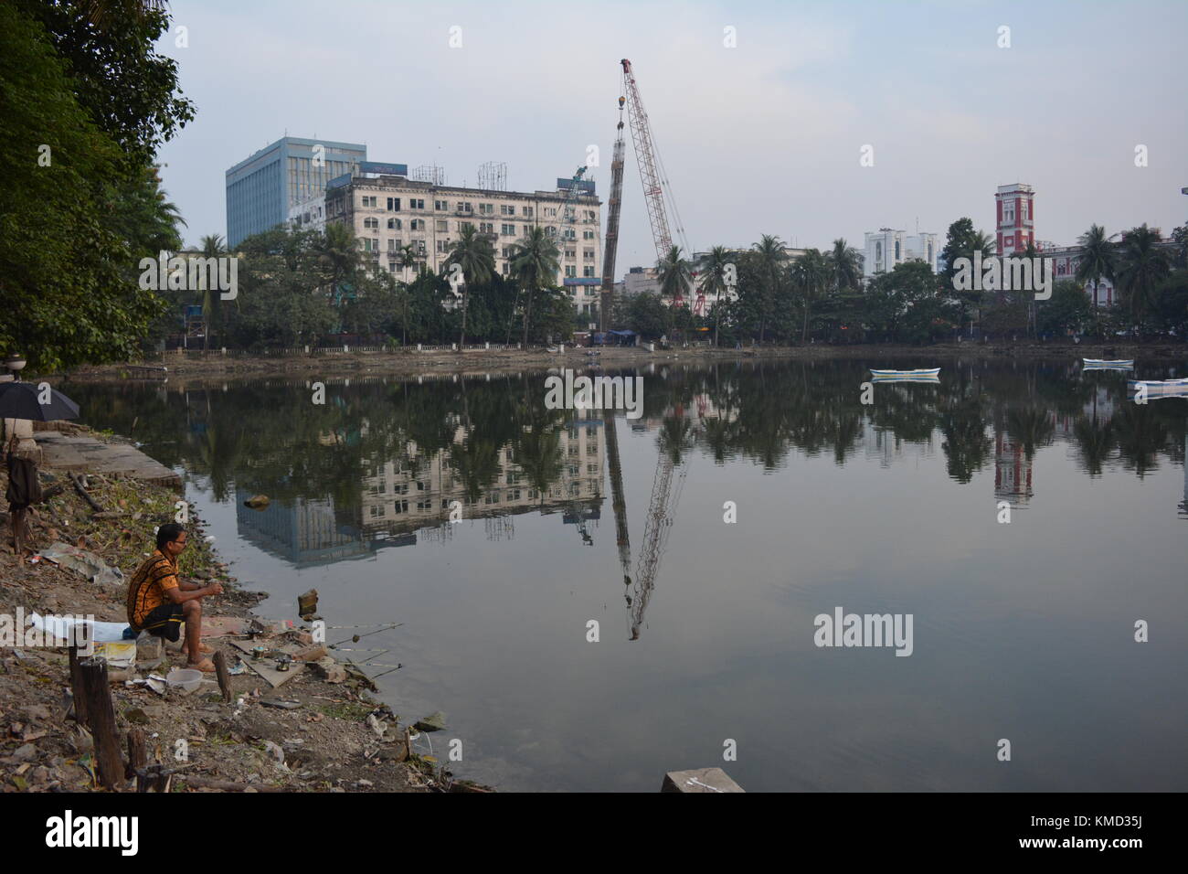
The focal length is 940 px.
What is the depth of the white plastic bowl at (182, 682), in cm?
873.4
